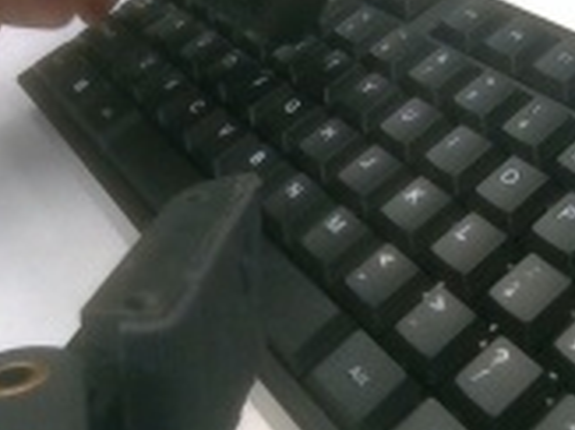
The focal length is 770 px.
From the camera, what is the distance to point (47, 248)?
10.10 inches

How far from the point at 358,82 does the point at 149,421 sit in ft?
0.546

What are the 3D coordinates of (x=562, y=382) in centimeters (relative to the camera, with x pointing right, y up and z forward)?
(5.6, -3.4, 15.1)

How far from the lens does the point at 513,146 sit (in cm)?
19.1

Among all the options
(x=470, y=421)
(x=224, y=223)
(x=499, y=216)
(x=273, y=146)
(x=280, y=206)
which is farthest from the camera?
(x=273, y=146)

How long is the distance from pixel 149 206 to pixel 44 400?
165 millimetres

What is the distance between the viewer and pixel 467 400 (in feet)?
0.495

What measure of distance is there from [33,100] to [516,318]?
206 millimetres

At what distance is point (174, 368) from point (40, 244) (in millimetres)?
200

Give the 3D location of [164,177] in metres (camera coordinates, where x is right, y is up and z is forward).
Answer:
(-0.035, 0.011, 0.232)

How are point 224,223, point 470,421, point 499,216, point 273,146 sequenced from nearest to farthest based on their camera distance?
point 224,223
point 470,421
point 499,216
point 273,146

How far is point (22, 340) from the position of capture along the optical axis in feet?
0.769

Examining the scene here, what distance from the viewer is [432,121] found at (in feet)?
0.665

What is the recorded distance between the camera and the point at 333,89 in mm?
228

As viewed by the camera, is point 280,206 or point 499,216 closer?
point 499,216

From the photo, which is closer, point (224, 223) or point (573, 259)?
point (224, 223)

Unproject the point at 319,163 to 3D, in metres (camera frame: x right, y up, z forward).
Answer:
(0.009, 0.014, 0.209)

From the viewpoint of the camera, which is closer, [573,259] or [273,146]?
[573,259]

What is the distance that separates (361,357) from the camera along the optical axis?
0.546ft

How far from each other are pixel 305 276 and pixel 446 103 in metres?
0.064

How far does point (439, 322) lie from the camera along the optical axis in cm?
16.4

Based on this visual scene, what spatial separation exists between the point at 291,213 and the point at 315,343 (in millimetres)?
40

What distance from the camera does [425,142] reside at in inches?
7.97
